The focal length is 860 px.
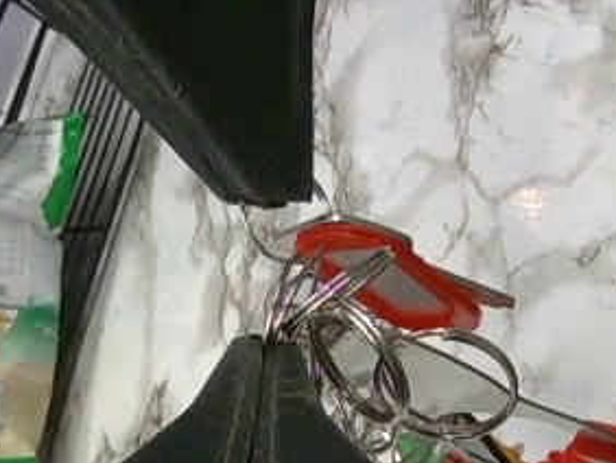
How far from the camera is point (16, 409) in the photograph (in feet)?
1.670

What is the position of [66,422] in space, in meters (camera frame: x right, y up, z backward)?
(-0.159, -0.126, -0.560)

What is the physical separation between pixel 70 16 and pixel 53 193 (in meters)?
0.434

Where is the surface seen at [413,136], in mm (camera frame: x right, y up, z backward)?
(58, 52, -475)

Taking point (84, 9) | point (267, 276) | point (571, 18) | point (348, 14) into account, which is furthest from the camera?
point (348, 14)

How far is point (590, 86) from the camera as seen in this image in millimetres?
417

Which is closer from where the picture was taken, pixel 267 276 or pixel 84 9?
pixel 84 9

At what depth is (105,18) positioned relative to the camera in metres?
0.133

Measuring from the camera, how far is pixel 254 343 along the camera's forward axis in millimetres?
142

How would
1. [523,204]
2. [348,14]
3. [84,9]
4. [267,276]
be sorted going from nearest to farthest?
1. [84,9]
2. [523,204]
3. [267,276]
4. [348,14]

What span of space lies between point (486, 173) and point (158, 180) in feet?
0.851

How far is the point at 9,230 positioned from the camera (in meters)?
0.537

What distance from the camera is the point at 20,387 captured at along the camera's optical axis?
1.691 ft

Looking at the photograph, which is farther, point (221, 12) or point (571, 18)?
point (571, 18)

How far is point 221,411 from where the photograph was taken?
107mm

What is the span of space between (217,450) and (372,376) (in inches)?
2.37

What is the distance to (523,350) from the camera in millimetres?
382

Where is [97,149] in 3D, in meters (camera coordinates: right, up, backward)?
(-0.159, 0.061, -0.644)

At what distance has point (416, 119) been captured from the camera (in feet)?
1.572

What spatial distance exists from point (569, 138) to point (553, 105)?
22mm

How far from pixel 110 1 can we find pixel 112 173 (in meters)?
0.505

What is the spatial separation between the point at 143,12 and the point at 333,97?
40.3 cm

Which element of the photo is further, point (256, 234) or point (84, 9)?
point (256, 234)
